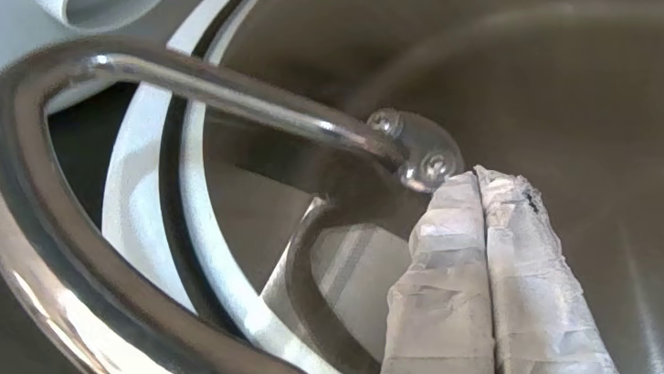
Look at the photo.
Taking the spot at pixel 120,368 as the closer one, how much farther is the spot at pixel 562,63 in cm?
18.5 centimeters.
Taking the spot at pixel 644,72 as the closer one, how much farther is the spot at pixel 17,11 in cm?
12.9 centimeters.
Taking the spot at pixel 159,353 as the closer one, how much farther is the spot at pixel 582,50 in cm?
18.5 centimeters.
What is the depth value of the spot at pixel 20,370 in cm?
30.6 centimeters.
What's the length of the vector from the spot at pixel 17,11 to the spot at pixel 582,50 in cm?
32.6 centimeters.
